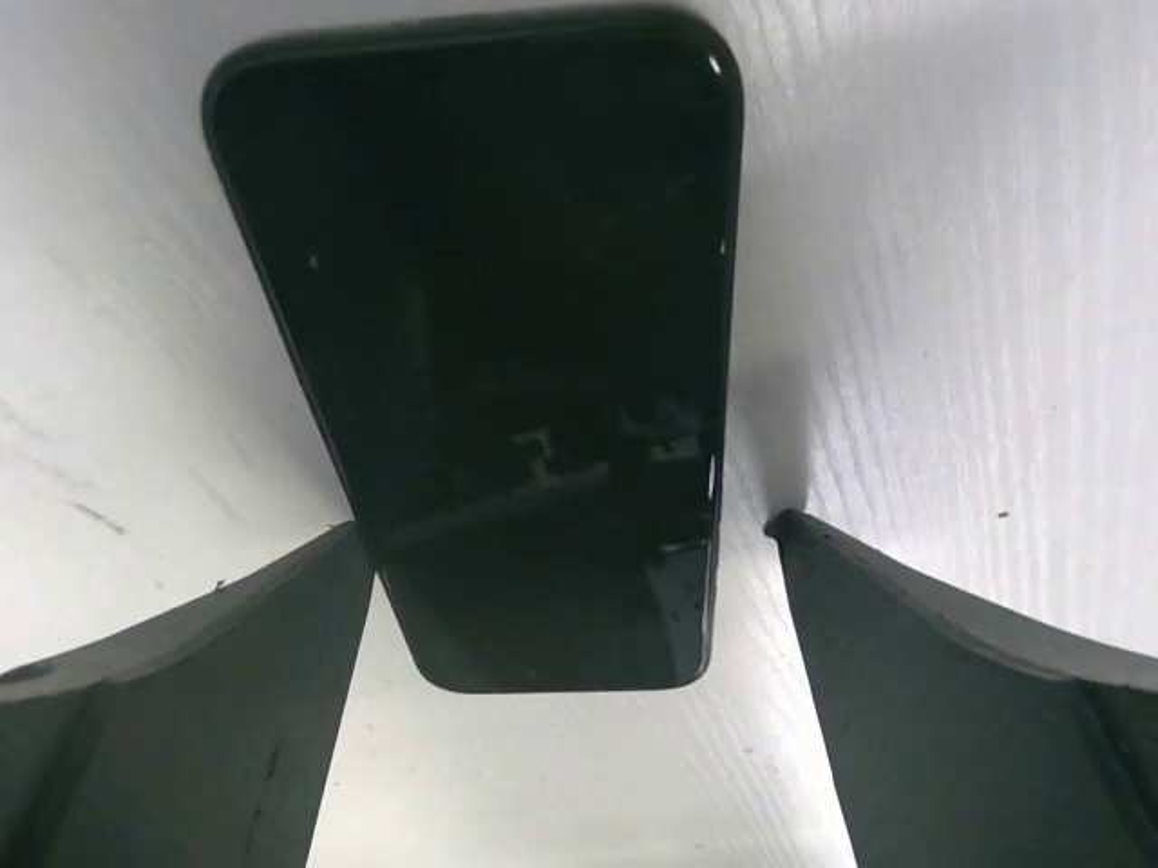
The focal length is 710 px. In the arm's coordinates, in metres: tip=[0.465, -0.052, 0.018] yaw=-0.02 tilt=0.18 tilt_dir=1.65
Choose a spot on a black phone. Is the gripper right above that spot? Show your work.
Black phone: pixel (484, 207)
Spot straight below the gripper: (574, 526)
Gap right in the image ≈ -0.012 m
Gap up in the image ≈ 0.071 m
Image right, in the arm's axes = (cos(yaw), sin(yaw)) = (cos(-0.02), sin(-0.02)) = (1.000, -0.020)
Image up, in the arm's axes = (-sin(yaw), cos(yaw)) = (0.020, 1.000)
Move = gap right × image right + gap up × image up = -0.012 × (1.000, -0.020) + 0.071 × (0.020, 1.000) = (-0.011, 0.071) m
Target = tip + move = (0.465, -0.052) + (-0.011, 0.071) = (0.454, 0.019) m
Length of the move = √((-0.011)² + 0.071²) = 0.072 m
Lined up (within 0.02 m)? 0.072 ≥ 0.02, so no
